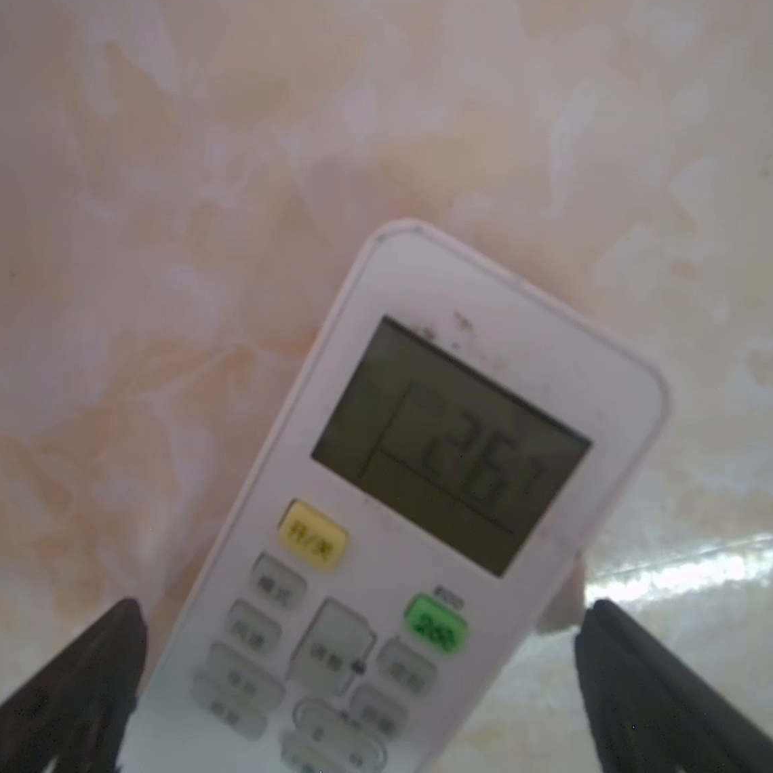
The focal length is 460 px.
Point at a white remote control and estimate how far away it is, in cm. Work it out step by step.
Pixel: (470, 424)
Opposite edges: (245, 482), (528, 629)
Size in the image = √((528 - 245)² + (629 - 482)²) = 319 px
Physical size ≈ 5.6 cm
Depth = focal length · physical size / size in the image = 460 · 5.6 / 319 = 8.1 cm
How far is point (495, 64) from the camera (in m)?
0.079
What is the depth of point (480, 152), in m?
0.082
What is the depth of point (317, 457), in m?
0.078
